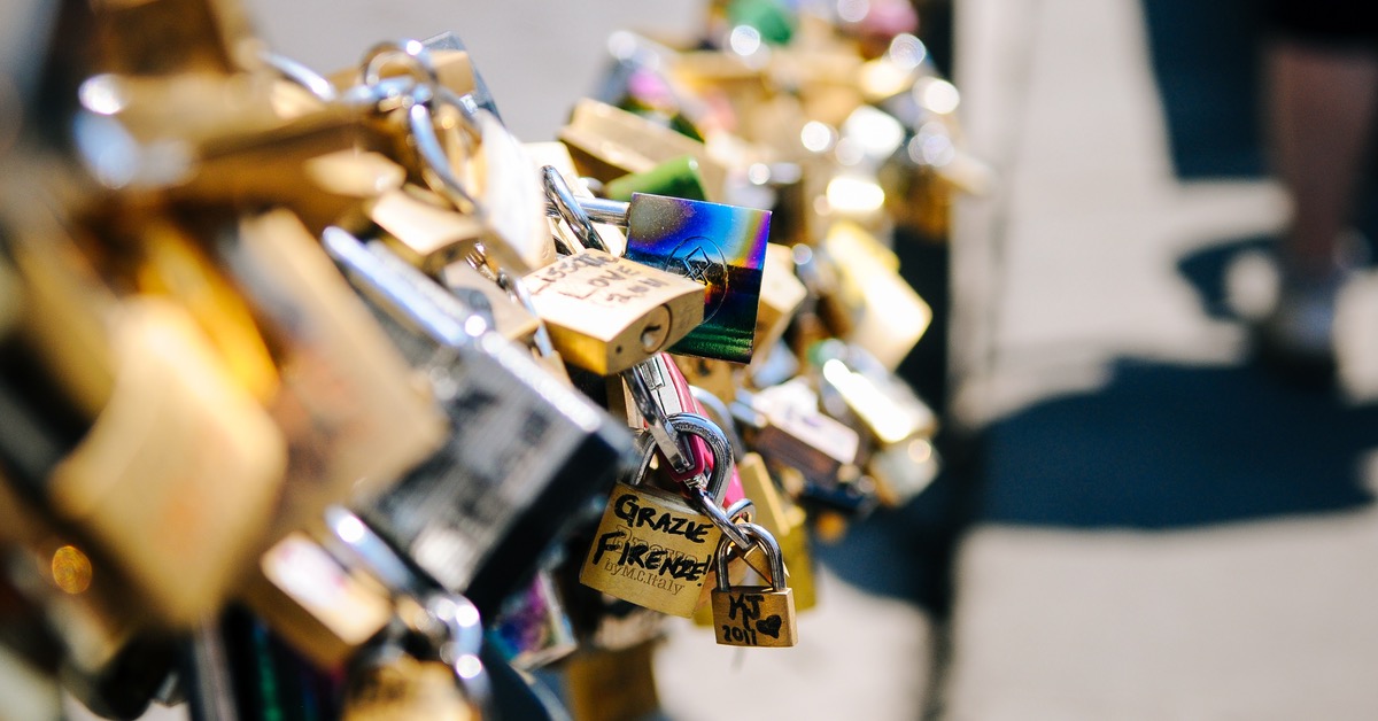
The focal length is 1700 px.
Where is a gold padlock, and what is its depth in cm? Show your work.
Pixel: (172, 467)
Edge pixels: (161, 302), (186, 625)
Span in the image = √((186 - 161)² + (625 - 302)²) = 324 px
True span ≈ 5.1 cm
Distance = focal length · true span / span in the image = 1700 · 5.1 / 324 = 26.8 cm
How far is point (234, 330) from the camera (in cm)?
27.8
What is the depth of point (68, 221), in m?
0.272
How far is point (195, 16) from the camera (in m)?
0.288
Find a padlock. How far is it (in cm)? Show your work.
Pixel: (487, 441)
Edge pixels: (379, 242), (533, 571)
Span in the image = √((533 - 379)² + (571 - 242)²) = 363 px
True span ≈ 6.4 cm
Distance = focal length · true span / span in the image = 1700 · 6.4 / 363 = 30.0 cm
